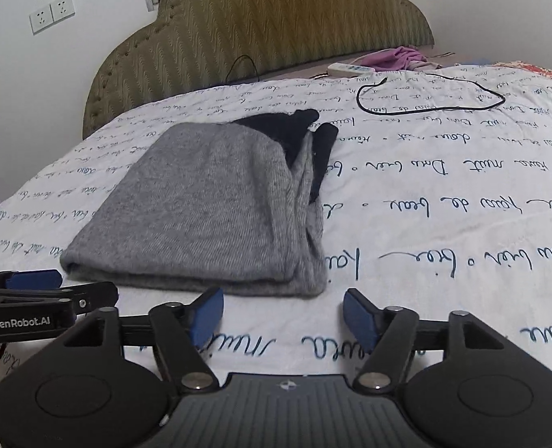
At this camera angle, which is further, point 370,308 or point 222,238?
point 222,238

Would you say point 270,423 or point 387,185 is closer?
point 270,423

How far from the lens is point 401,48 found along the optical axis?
33.96 inches

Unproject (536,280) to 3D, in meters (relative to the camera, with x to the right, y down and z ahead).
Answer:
(0.160, 0.035, 0.133)

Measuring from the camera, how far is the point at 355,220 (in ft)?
0.712

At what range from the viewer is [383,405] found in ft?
0.157

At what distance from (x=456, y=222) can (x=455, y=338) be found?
0.151m

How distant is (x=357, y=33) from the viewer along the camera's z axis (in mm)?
1297

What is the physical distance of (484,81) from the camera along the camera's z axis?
1.565 ft

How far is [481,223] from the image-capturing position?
184 millimetres

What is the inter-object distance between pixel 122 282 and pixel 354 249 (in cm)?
16.9

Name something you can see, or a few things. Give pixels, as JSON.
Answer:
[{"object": "black cable", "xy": [430, 109]}]

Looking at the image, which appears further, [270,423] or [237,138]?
[237,138]

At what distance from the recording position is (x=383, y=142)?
31.5cm

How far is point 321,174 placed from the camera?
0.264m

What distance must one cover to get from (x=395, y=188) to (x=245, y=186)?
126mm

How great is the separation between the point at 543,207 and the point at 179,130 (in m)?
0.387

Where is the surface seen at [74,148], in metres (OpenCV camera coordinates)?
(-0.499, -0.183, 0.609)
